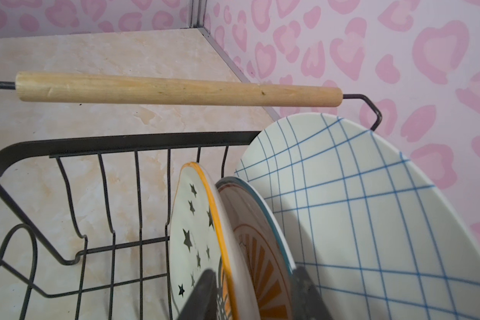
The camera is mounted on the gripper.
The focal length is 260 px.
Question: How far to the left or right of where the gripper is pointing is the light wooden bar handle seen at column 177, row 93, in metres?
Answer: left by 0.053 m

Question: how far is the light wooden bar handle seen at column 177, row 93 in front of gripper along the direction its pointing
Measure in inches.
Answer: ~4.7 in

